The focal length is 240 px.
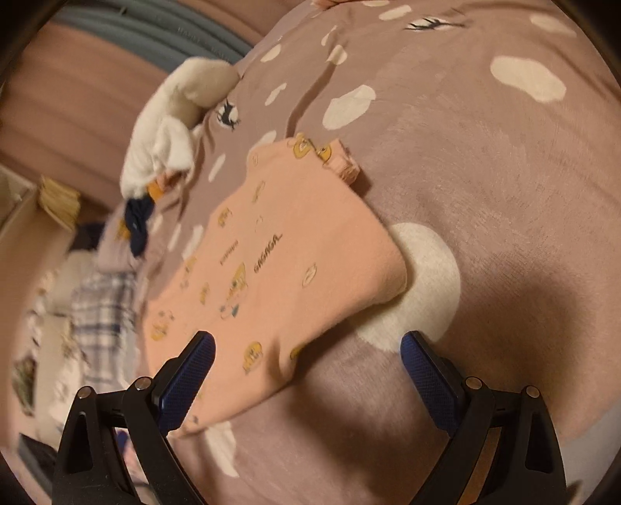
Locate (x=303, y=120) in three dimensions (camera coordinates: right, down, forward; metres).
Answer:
(-0.007, -0.171, 0.243)

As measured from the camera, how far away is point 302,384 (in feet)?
0.411

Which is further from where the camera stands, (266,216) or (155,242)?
(155,242)

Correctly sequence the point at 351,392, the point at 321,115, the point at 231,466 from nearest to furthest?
the point at 351,392 → the point at 231,466 → the point at 321,115

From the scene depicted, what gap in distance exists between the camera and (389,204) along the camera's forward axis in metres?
0.129

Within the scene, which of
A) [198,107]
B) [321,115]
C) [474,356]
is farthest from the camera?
[198,107]

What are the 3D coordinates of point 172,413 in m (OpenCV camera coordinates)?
(-0.048, 0.052, 0.062)

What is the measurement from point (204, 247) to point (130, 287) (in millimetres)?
777

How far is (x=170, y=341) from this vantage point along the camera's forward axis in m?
0.251

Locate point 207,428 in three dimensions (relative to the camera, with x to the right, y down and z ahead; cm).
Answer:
(-9.5, 14.9, 17.0)

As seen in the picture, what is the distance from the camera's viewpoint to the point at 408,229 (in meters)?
0.116

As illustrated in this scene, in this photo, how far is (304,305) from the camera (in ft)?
0.383

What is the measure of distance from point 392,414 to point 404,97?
0.215 meters

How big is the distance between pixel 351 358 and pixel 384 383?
0.022 metres

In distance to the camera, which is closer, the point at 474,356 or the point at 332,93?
the point at 474,356

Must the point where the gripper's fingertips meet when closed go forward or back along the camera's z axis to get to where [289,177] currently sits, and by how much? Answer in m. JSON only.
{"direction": "forward", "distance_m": 0.037}

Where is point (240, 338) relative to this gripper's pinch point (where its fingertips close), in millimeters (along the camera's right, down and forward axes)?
(-52, 16, 35)

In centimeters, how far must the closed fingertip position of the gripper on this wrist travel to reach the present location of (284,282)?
3.2

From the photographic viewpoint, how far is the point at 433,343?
8.9 cm

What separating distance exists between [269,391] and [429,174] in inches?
6.34

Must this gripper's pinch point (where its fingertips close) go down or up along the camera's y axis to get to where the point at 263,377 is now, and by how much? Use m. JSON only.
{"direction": "down", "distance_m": 0.034}

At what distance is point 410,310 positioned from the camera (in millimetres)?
101

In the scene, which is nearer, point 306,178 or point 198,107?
point 306,178

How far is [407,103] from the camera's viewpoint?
5.60 inches

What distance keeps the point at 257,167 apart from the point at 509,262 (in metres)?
0.214

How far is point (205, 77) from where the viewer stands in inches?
16.07

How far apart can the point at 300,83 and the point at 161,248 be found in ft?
1.571
